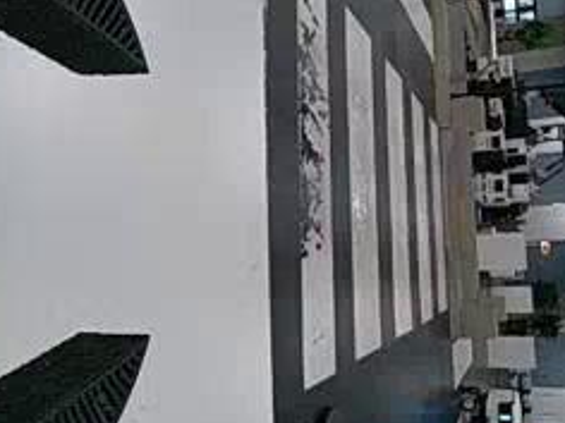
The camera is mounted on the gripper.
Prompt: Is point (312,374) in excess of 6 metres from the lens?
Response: No

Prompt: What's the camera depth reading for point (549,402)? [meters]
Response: The depth is 13.2 metres.

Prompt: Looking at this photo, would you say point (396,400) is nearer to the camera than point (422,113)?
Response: Yes

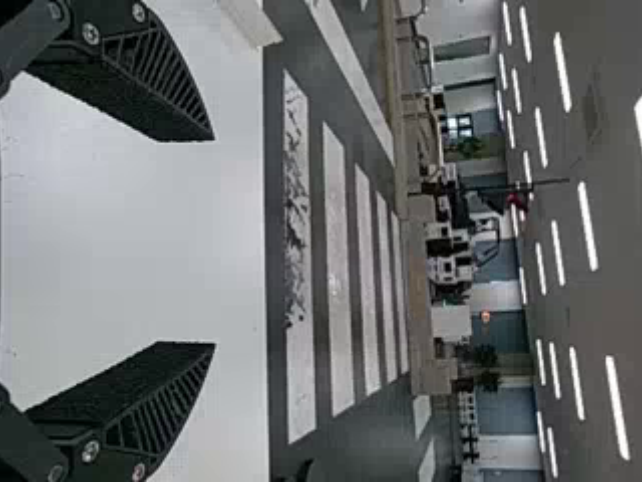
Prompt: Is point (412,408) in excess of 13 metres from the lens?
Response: No

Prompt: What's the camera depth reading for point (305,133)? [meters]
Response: The depth is 3.1 metres.

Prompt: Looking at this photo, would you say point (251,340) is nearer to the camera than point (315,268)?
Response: Yes

